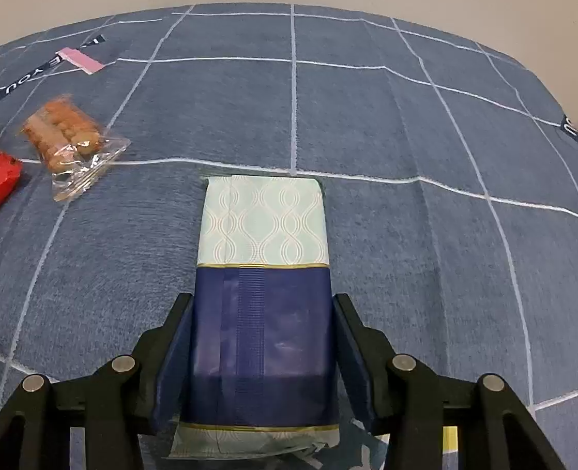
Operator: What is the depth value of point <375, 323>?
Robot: 5.0 in
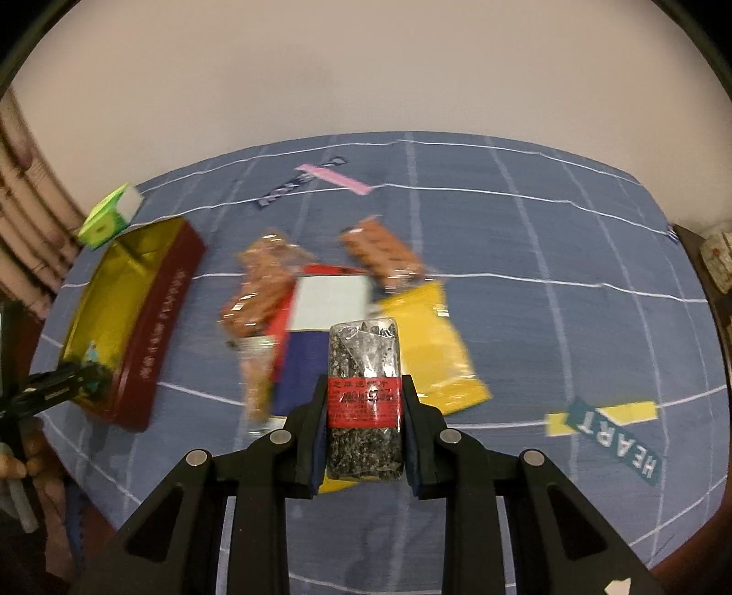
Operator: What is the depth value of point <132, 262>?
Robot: 12.4 in
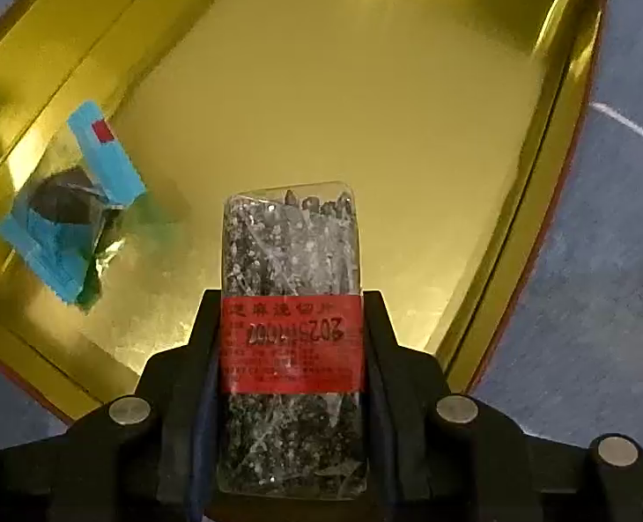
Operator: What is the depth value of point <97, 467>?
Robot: 2.7 in
